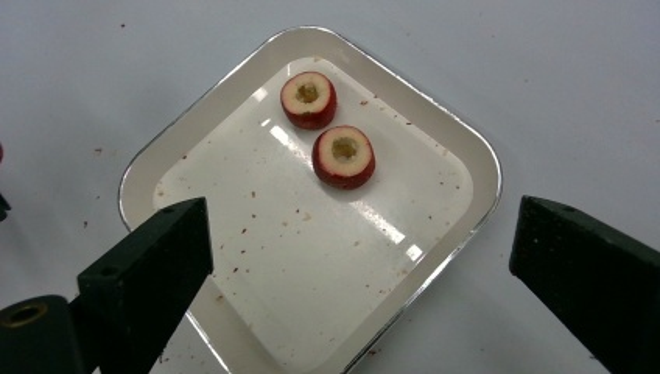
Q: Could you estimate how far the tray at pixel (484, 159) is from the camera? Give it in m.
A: Its depth is about 0.155 m.
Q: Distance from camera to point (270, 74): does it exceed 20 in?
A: no
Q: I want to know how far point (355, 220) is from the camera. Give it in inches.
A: Estimated at 6.6 in.
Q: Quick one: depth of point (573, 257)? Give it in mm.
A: Roughly 74 mm.
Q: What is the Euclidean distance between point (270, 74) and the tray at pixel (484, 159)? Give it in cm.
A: approx 13.0 cm
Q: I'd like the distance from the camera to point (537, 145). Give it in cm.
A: Approximately 16.8 cm.
